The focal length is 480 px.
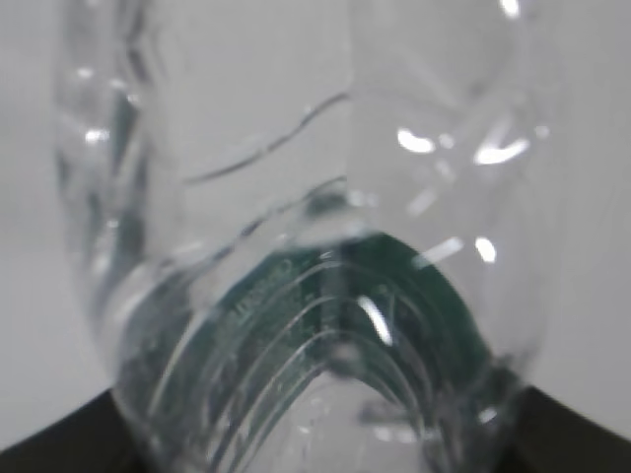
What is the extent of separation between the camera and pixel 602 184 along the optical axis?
0.290 meters

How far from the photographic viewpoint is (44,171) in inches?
13.24

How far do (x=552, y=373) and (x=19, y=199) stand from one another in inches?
14.13

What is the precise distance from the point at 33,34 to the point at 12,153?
7.5 centimetres

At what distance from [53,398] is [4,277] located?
0.135m

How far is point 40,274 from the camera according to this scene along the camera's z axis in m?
0.363

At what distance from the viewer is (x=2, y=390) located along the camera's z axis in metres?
0.364

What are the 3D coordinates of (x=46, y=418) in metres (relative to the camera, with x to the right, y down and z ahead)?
(-0.229, 0.168, 0.411)

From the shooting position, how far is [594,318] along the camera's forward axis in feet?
0.940

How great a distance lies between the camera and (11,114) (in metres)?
0.304

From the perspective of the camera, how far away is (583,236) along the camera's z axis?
0.962 ft

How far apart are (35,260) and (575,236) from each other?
366mm

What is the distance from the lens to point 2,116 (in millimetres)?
299

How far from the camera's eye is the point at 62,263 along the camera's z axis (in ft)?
1.228

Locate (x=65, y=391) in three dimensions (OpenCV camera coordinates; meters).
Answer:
(-0.219, 0.150, 0.423)

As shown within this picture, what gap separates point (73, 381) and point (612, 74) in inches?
18.55

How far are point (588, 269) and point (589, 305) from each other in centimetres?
2.1

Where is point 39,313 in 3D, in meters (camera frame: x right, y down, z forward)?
(-0.213, 0.073, 0.374)
